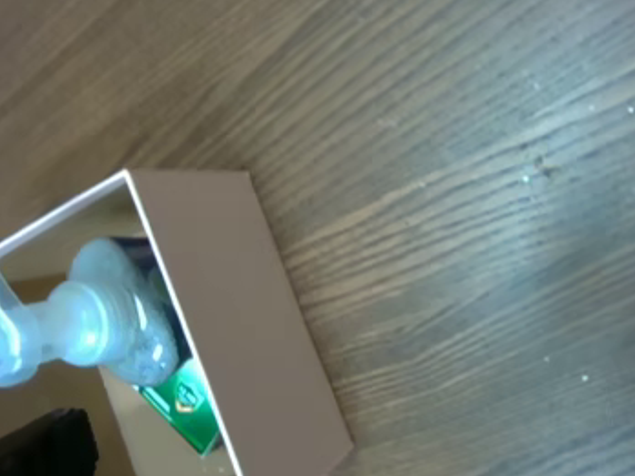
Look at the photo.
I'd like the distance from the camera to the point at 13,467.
8.0 centimetres
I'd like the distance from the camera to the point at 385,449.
35.6 centimetres
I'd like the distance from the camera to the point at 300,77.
36.2 centimetres
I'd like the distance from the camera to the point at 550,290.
30.4 centimetres
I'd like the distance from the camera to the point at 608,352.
29.3 centimetres
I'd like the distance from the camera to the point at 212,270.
31.7 centimetres
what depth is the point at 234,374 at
29.8 centimetres
